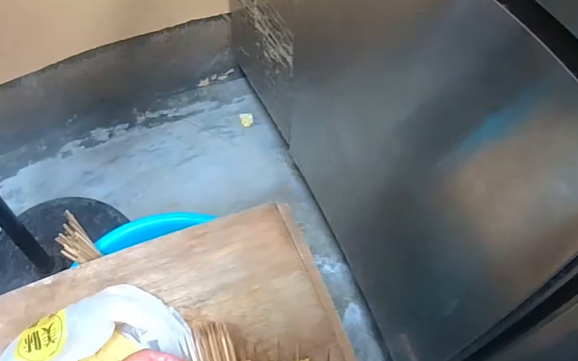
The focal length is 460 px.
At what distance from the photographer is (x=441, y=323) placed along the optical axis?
56.6 centimetres

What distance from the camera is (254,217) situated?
2.033 ft

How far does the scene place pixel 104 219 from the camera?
980 mm

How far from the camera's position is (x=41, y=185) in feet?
3.562

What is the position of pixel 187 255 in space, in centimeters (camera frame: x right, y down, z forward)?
(-13.1, 9.6, 57.2)

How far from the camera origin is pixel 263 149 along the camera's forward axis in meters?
1.192

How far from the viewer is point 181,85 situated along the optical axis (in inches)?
48.58

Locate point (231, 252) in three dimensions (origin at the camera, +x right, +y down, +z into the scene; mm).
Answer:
(-75, 93, 581)

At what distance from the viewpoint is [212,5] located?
1.082m

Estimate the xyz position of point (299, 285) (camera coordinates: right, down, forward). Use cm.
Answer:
(1.4, 12.9, 55.7)

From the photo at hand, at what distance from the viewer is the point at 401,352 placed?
2.325 feet

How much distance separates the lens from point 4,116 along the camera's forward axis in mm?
1027
